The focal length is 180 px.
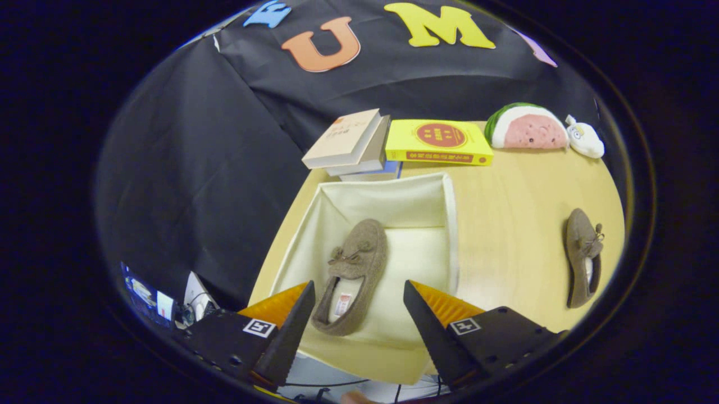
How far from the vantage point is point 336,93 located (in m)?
0.638

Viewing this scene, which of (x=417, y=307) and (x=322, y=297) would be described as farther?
(x=322, y=297)

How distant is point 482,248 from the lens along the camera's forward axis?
0.844ft

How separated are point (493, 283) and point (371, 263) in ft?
0.678

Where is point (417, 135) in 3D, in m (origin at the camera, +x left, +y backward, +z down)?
(-0.137, -0.425, -0.207)

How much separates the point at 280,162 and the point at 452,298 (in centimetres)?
95.2

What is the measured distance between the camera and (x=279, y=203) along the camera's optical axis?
87.9 centimetres

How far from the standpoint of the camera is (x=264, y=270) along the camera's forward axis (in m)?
0.384

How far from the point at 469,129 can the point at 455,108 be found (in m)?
0.257

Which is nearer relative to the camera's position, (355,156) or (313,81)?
(355,156)

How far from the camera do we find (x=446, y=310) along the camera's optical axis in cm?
8.8

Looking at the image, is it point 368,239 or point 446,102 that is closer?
point 368,239

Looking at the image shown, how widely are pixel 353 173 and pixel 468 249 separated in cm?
33.8

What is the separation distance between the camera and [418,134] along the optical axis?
427 millimetres

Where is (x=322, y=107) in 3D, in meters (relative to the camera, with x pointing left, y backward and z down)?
(0.197, -0.704, -0.516)

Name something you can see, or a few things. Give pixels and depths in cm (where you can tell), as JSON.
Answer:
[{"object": "watermelon-slice plush", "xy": [526, 129]}, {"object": "small white plush", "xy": [586, 141]}, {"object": "storage box", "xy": [449, 224], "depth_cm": 15.9}, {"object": "yellow book", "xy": [437, 143], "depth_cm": 39.0}, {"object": "pale wooden table", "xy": [517, 224], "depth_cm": 25.1}]

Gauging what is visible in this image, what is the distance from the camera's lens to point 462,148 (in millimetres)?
364

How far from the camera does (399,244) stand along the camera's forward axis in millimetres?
320
